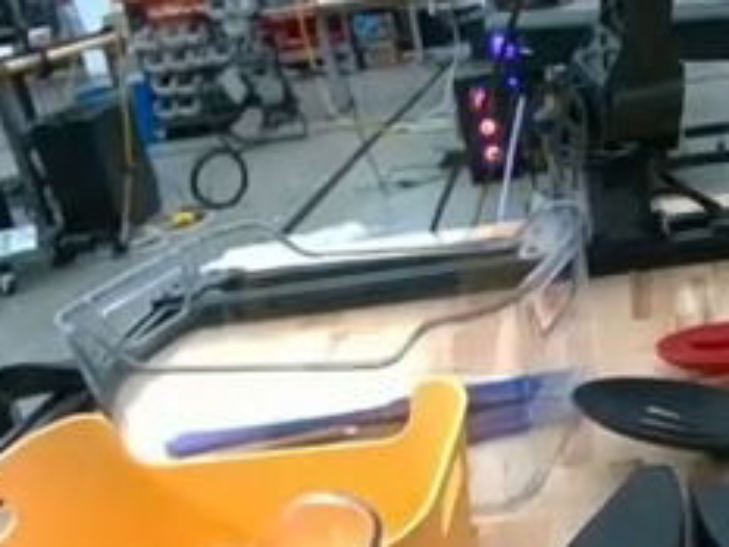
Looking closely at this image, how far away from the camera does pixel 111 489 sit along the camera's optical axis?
464 mm

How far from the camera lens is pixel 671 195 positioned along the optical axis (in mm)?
758

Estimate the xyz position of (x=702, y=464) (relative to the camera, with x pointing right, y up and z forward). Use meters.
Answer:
(0.155, -0.088, 0.446)

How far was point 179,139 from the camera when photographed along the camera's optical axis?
4606mm

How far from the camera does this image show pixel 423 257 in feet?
2.256

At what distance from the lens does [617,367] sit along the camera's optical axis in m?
0.574

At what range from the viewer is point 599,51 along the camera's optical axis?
0.647 meters

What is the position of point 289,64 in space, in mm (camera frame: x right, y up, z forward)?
(-294, 888, 4537)

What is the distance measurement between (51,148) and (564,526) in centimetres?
356.0

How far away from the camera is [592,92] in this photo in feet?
2.161

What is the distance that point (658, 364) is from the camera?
0.567 m

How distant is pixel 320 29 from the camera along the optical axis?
4467 millimetres

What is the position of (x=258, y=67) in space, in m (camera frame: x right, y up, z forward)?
(-0.423, 0.872, 4.549)
